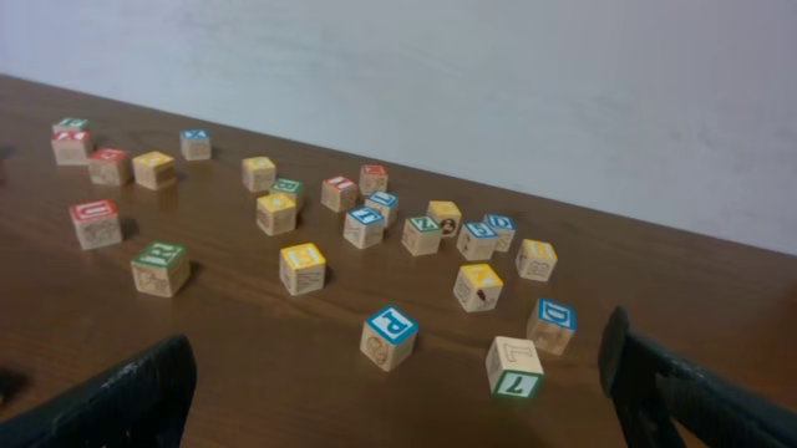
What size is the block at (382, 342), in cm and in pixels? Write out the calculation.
Actual size ≈ 4.3 cm
Opposite edges: (369, 358), (407, 315)
Size in pixels = √((407 - 369)² + (358 - 315)²) = 57 px
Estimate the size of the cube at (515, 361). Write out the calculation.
Actual size ≈ 4.1 cm
Opposite edges: (512, 396), (517, 339)
Size in pixels = √((517 - 512)² + (396 - 339)²) = 57 px
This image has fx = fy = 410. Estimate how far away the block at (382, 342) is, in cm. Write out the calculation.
Depth = focal length × actual size / size in pixels = 410 × 4.3 / 57 = 30.9 cm
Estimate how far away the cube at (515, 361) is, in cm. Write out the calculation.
Depth = focal length × actual size / size in pixels = 410 × 4.1 / 57 = 29.5 cm
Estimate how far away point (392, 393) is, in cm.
28.5
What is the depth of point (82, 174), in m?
0.451
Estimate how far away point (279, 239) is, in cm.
41.4
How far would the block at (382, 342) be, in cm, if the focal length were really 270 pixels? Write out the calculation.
Depth = focal length × actual size / size in pixels = 270 × 4.3 / 57 = 20.4 cm
